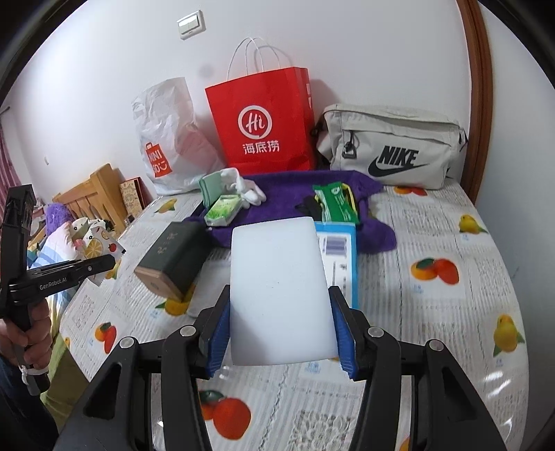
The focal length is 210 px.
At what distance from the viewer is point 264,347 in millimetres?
92

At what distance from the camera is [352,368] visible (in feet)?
0.203

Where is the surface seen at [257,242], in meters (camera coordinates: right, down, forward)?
(-0.014, 0.004, 0.119)

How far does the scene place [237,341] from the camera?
9.4cm

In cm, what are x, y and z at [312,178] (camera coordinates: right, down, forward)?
(6.9, -12.9, 46.5)

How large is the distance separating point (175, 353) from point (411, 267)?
12.29 inches

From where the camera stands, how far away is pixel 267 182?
492 mm

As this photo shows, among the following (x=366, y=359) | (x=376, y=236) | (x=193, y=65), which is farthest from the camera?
(x=193, y=65)

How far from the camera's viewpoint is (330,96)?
470 millimetres

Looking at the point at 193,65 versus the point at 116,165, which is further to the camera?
the point at 116,165

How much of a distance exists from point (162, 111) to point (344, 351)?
1.898 feet

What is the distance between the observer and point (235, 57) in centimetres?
43.3

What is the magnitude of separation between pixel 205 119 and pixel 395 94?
0.570 metres

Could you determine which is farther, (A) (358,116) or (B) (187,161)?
(B) (187,161)

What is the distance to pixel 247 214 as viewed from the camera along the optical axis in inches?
16.92

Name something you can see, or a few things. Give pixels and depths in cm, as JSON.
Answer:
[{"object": "white sponge", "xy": [277, 295], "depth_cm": 10.1}, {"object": "sachet", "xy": [100, 246], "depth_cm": 18.8}, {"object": "table", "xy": [433, 330], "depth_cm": 19.6}]

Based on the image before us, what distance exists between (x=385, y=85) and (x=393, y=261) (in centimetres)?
45.7

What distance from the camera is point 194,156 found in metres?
0.497
